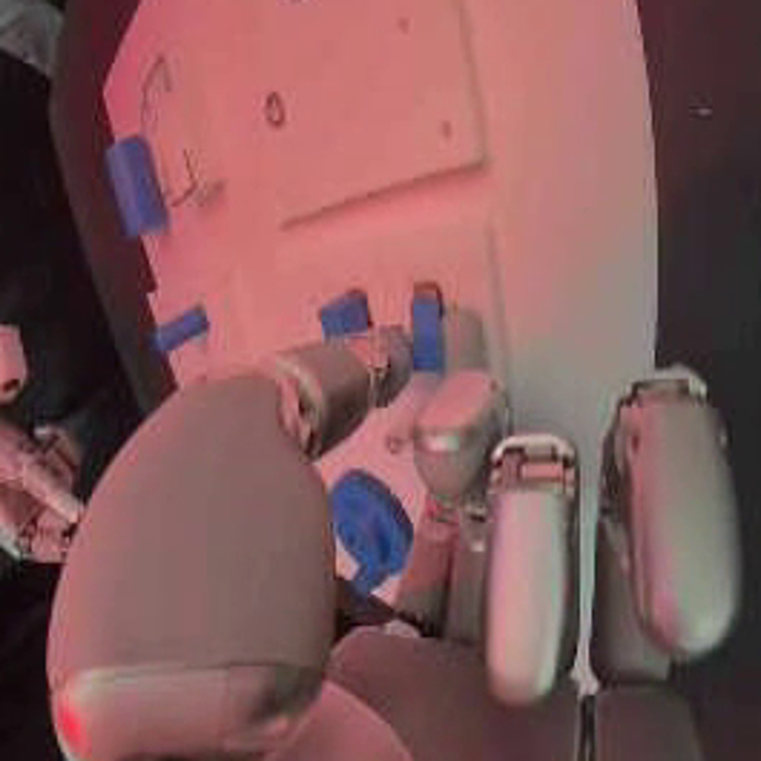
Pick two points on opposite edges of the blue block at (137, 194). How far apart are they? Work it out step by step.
Physical size ≈ 5.9 cm
Opposite edges: (123, 138), (147, 230)
Size in pixels = sqrt((147 - 123)^2 + (230 - 138)^2) = 95 px
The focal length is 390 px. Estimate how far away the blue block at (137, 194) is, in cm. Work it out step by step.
Distance from the camera = focal length * physical size / size in pixels = 390 * 5.9 / 95 = 24.2 cm
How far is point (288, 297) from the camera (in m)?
0.201
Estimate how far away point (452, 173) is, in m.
0.123
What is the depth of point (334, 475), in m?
0.255
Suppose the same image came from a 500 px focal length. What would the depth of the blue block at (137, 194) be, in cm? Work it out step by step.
Distance from the camera = focal length * physical size / size in pixels = 500 * 5.9 / 95 = 31.1 cm
